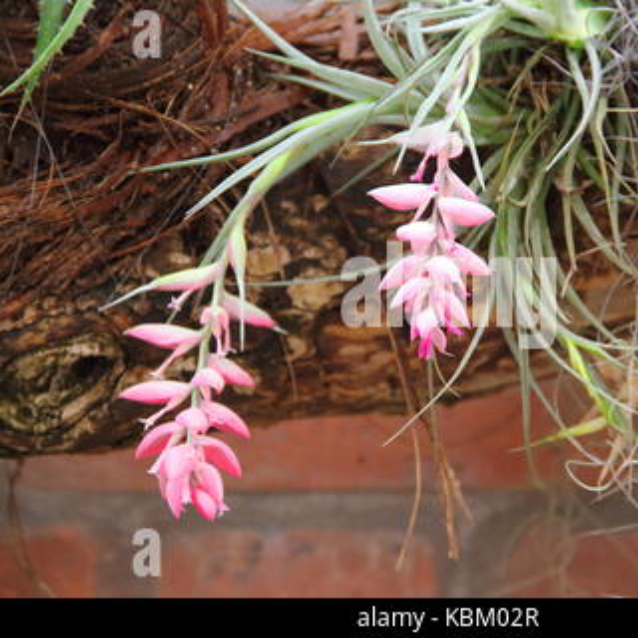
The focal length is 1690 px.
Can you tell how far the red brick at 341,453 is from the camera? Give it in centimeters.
62.4 cm
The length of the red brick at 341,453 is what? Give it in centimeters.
20.0 cm
